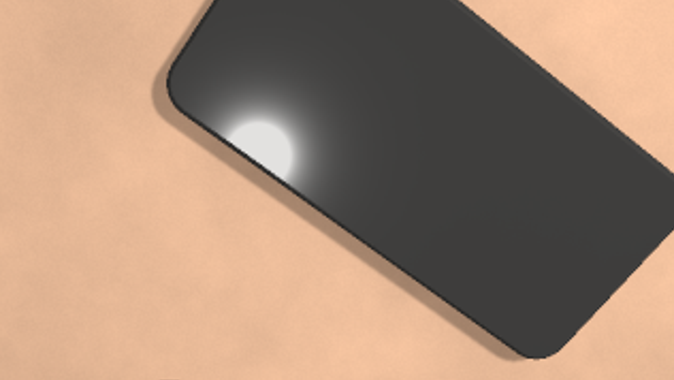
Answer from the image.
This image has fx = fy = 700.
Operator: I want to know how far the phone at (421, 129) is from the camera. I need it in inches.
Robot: 8.7 inches
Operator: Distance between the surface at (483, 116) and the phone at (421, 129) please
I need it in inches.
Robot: 0.8 inches
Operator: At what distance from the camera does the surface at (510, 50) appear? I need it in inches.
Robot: 8.5 inches
